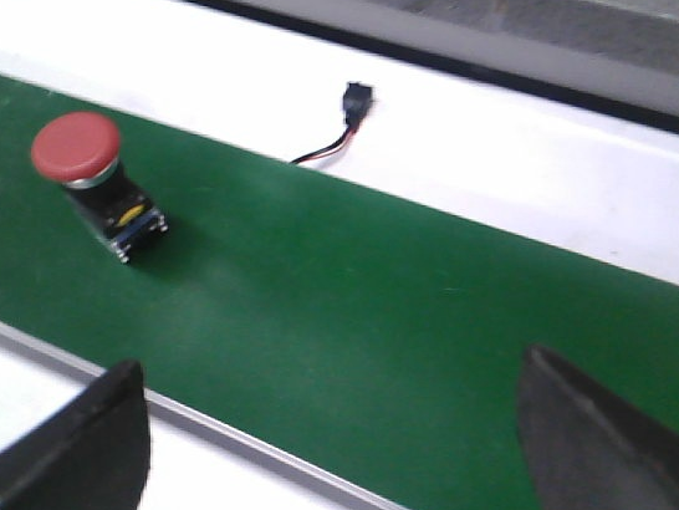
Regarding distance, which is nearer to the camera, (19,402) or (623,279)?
(623,279)

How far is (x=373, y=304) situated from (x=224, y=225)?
92mm

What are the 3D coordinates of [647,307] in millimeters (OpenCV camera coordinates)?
(147, 25, 299)

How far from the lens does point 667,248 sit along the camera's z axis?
15.63 inches

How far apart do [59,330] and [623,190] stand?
14.16 inches

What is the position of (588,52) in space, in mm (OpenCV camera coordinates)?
(166, -135, 410)

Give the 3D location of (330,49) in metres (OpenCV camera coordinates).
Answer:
(-0.008, -0.170, 0.501)

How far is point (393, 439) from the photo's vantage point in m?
0.272

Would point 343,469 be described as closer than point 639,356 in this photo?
Yes

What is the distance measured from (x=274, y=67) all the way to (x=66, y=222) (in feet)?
0.753

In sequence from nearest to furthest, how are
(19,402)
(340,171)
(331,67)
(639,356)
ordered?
(639,356) < (19,402) < (340,171) < (331,67)

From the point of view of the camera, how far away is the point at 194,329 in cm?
29.9

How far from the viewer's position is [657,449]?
0.080 meters

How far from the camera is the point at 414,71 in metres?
0.485

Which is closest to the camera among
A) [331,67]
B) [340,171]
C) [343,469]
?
[343,469]

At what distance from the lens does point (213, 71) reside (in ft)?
1.608

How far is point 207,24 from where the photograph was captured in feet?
1.709

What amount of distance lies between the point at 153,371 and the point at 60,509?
215mm

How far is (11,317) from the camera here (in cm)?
30.4

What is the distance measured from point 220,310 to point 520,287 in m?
0.149

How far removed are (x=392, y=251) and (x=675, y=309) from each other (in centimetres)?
13.7

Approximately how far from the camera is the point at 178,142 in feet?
1.170

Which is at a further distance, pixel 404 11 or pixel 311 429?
pixel 404 11
